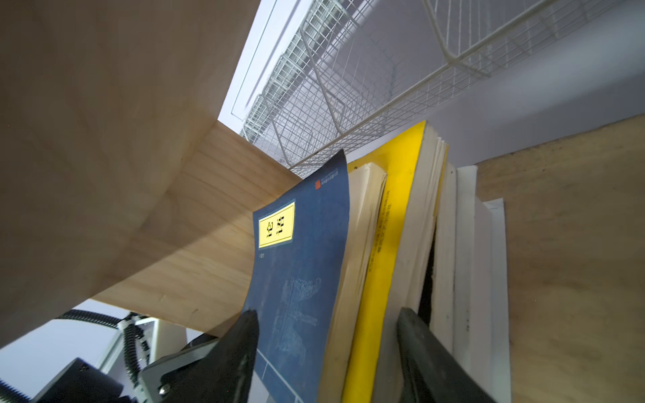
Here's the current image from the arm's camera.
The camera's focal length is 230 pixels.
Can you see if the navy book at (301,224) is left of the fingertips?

Yes.

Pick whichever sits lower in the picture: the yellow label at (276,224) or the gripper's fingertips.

The gripper's fingertips.

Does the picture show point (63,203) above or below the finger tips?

Above.

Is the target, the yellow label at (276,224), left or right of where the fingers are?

left

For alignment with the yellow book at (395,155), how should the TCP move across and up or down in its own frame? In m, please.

right by 0.041, up by 0.048

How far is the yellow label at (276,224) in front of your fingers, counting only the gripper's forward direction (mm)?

103

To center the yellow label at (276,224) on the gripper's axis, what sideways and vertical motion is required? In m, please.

left by 0.040, down by 0.023

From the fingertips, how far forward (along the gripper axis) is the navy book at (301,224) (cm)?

6.6

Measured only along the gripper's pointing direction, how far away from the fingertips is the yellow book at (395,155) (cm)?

6.0

